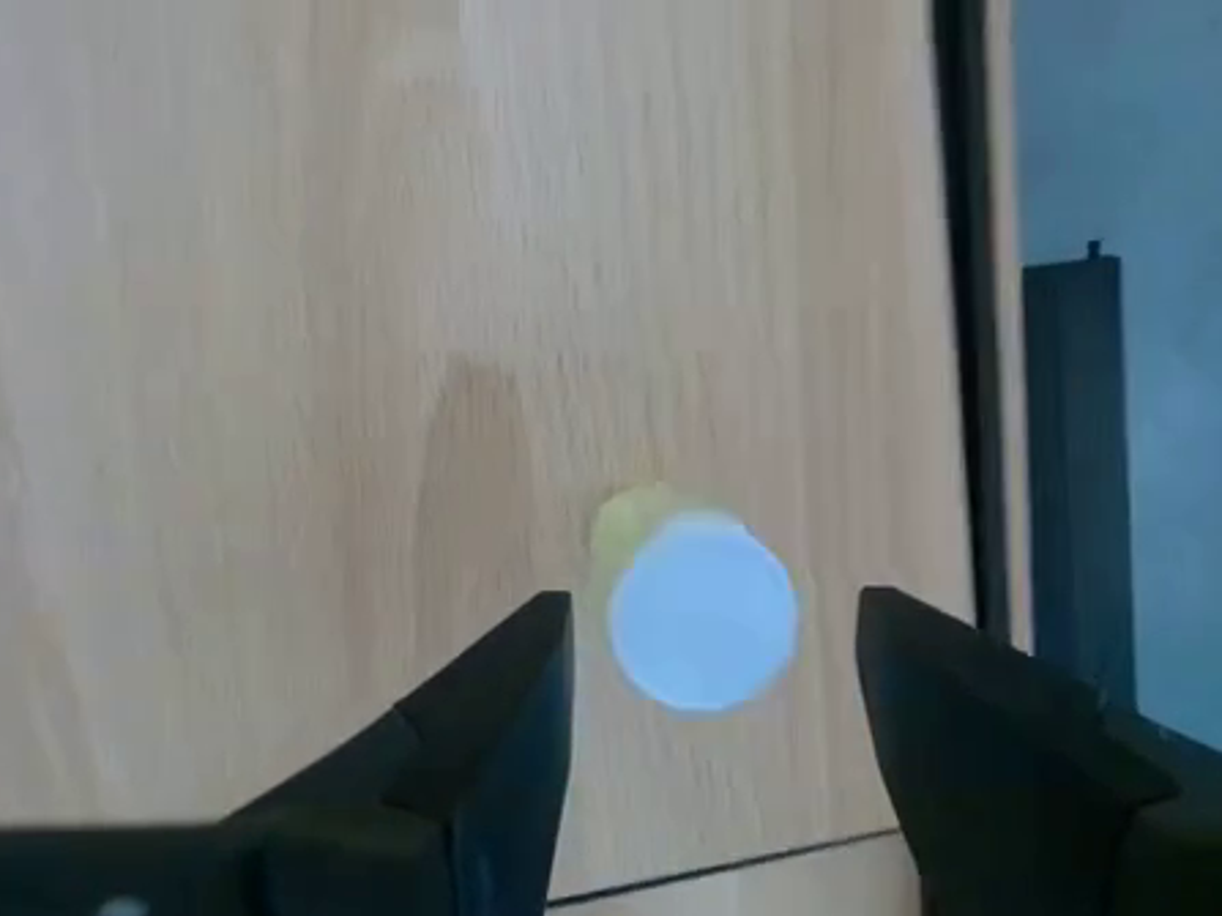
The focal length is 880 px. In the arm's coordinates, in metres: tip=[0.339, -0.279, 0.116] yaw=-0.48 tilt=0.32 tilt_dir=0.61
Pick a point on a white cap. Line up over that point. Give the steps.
White cap: pixel (703, 602)
Spot straight below the gripper: (690, 606)
Offset right in the picture ≈ 0.002 m
Offset up in the picture ≈ 0.001 m
Picture right, in the arm's axes = (cos(yaw), sin(yaw)) = (cos(-0.48), sin(-0.48)) = (0.887, -0.462)
Picture up, in the arm's axes = (-sin(yaw), cos(yaw)) = (0.462, 0.887)
Move = offset right × picture right + offset up × picture up = 0.002 × (0.887, -0.462) + 0.001 × (0.462, 0.887) = (0.002, 0.000) m
Goal = tip + move = (0.339, -0.279) + (0.002, 0.000) = (0.341, -0.279) m
Distance to move = √(0.002² + 0.000²) = 0.002 m
Lined up before the move (within 0.02 m)? 0.002 < 0.02, so yes
